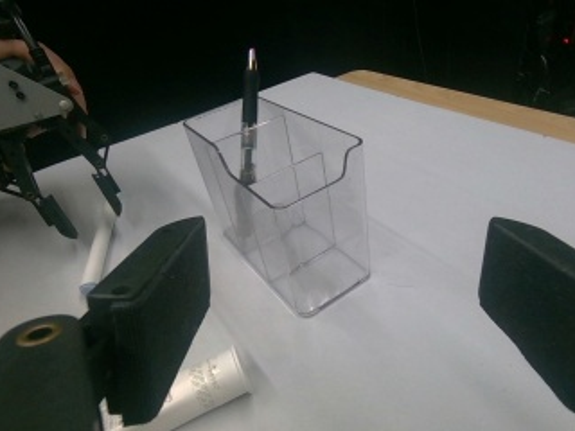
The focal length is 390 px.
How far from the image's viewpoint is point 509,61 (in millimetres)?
1422

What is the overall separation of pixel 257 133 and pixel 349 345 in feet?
0.488

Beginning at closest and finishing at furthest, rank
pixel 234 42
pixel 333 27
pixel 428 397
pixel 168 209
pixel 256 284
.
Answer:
pixel 428 397 → pixel 256 284 → pixel 168 209 → pixel 234 42 → pixel 333 27

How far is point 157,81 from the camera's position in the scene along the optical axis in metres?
1.019

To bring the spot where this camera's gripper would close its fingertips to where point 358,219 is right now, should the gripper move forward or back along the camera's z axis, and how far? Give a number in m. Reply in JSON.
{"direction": "forward", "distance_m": 0.120}

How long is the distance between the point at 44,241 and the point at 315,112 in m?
0.347

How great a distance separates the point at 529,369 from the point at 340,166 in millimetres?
149

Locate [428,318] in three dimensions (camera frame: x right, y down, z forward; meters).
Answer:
(0.085, 0.062, 0.231)

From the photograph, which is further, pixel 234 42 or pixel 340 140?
pixel 234 42

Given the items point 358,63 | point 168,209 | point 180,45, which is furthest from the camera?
point 358,63

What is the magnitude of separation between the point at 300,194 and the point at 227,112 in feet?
0.304

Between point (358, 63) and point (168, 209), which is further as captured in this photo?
point (358, 63)

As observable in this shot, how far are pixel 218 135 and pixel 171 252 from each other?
229 millimetres

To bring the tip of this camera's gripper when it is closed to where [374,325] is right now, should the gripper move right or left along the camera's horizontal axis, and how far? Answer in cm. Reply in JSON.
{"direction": "right", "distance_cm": 3.9}

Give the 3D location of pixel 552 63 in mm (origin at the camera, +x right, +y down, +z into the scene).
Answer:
(1191, -684, 1693)

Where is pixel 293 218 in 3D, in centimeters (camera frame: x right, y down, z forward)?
(0.3, 0.1, 20.2)

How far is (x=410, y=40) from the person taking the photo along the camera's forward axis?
1465 mm

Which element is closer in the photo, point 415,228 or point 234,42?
point 415,228

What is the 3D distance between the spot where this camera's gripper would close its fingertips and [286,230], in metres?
0.094

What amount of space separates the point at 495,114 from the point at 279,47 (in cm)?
85.7

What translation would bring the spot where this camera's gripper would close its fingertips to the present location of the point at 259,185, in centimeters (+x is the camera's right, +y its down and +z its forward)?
(-3.0, -2.4, 12.2)

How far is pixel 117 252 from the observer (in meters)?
0.341

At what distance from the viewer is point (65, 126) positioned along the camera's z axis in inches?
12.42

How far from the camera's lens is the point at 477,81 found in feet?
4.910

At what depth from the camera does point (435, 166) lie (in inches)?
14.48

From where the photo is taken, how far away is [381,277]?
26.4 cm

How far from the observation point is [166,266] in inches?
2.92
